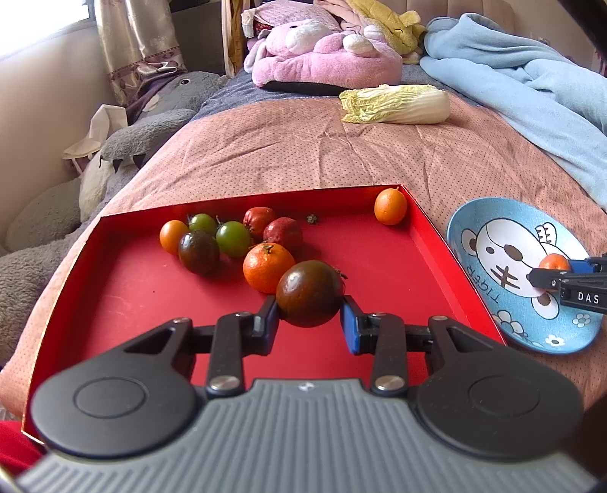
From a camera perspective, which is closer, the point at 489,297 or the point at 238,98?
the point at 489,297

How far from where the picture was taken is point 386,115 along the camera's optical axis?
0.458 m

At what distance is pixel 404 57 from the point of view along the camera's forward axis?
3.333 feet

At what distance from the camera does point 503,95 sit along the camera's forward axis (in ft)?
1.519

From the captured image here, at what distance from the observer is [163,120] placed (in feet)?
2.528

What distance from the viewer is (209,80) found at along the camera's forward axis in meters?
1.124

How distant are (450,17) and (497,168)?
1.830m

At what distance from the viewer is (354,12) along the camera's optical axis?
946 millimetres

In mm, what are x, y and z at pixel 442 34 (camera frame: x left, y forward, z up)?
(-500, 761, 738)

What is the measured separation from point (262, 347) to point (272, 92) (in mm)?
636

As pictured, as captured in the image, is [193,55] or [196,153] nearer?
[196,153]

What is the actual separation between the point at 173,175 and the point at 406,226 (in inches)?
11.88

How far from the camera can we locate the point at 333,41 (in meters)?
0.523

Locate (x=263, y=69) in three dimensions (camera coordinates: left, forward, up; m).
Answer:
(0.105, 0.582, 0.388)

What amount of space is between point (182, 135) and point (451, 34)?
88.9cm

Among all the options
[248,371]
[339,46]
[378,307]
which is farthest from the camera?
[339,46]

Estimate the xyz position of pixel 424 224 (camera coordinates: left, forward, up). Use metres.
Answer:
(-0.106, 0.242, 0.008)

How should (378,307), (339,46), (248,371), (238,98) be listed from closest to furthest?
(248,371)
(378,307)
(339,46)
(238,98)

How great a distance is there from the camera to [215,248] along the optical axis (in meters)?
0.227

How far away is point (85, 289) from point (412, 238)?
324 millimetres

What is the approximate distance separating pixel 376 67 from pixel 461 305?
0.512 meters

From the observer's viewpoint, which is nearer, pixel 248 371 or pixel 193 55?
pixel 248 371

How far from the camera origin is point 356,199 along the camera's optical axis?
11.26 inches
